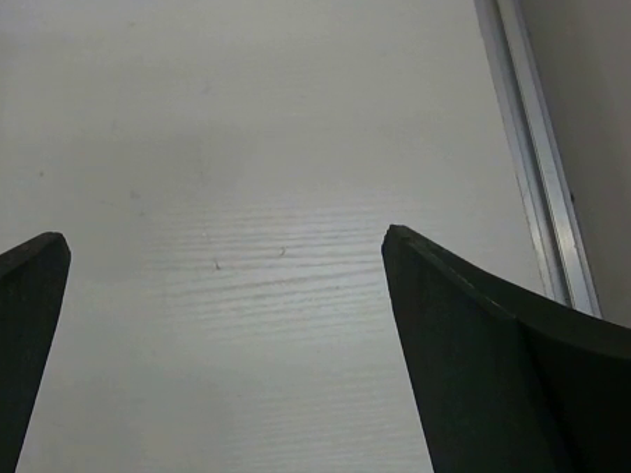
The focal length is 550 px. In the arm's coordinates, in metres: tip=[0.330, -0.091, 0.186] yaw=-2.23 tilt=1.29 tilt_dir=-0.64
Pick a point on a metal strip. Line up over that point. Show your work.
Metal strip: at (515, 83)
Where the gripper would land: (254, 329)
Error right in the image: about 0.179 m
Error up in the image: about 0.159 m
Image right, in the arm's axes = (cos(yaw), sin(yaw)) = (cos(-2.23), sin(-2.23)) = (-0.612, -0.790)
Image up, in the arm's axes = (-sin(yaw), cos(yaw)) = (0.790, -0.612)
Move = error right * image right + error up * image up = 0.179 * (-0.612, -0.790) + 0.159 * (0.790, -0.612) = (0.016, -0.239) m
Goal = tip + move = (0.330, -0.091) + (0.016, -0.239) = (0.346, -0.330) m
Distance to move = sqrt(0.016^2 + (-0.239)^2) = 0.240 m
Lined up before moving (within 0.02 m)? 0.240 >= 0.02, so no
